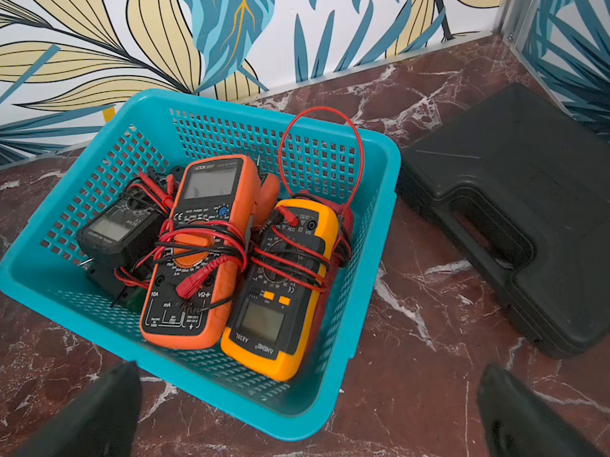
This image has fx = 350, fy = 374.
Question: Which side of the gripper, left or right, faces away from the orange meter at (x=201, y=252) in the camera image?
Answer: right

Question: Is the right half of the image free of the orange meter at (x=201, y=252)?
Answer: yes

